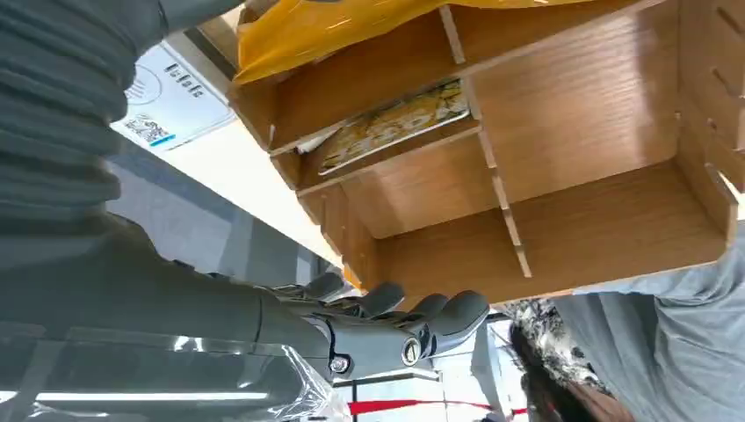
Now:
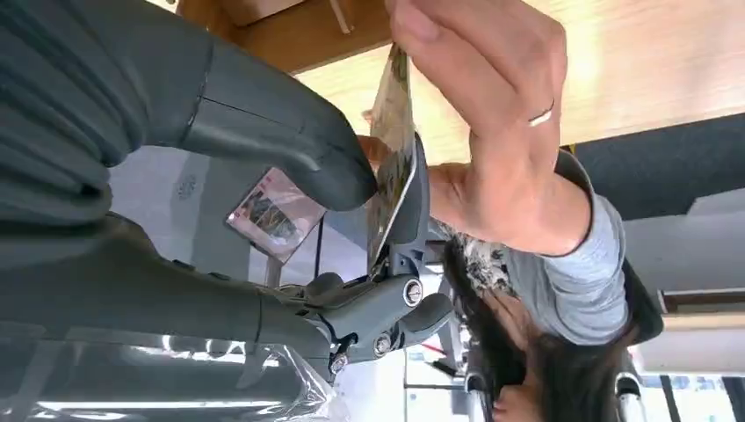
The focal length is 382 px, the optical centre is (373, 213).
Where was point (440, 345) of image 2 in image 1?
[486, 400]
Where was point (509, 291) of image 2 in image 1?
[601, 390]
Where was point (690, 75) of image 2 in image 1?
out of view
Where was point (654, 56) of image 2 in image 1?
out of view
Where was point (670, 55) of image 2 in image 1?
out of view
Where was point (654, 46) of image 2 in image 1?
out of view
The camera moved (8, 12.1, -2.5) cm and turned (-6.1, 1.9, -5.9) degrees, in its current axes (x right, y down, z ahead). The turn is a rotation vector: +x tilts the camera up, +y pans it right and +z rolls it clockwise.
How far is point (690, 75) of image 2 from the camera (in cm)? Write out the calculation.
In image 1: out of view, so can't triangulate
Depth ≈ 42.5 cm
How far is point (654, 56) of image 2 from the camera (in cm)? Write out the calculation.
In image 1: out of view, so can't triangulate
Depth ≈ 40.2 cm
